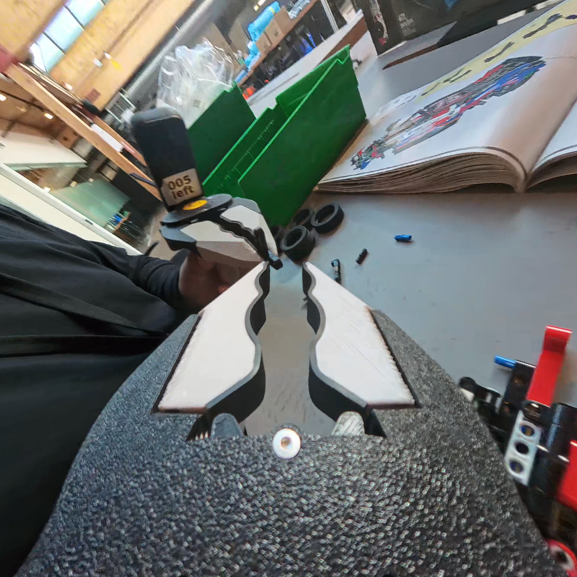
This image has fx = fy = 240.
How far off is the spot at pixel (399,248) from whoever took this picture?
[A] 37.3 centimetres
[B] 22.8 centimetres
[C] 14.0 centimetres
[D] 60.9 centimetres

B

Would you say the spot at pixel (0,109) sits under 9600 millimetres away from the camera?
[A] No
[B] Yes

B

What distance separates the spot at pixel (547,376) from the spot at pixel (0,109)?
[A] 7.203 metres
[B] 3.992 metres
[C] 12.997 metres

A

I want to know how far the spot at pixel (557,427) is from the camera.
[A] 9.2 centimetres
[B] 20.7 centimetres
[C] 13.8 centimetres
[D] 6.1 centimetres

A

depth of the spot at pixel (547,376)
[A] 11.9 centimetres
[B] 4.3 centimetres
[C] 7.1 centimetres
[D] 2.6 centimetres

A

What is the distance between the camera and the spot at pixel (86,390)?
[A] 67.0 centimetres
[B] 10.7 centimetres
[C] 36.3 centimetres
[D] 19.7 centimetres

D

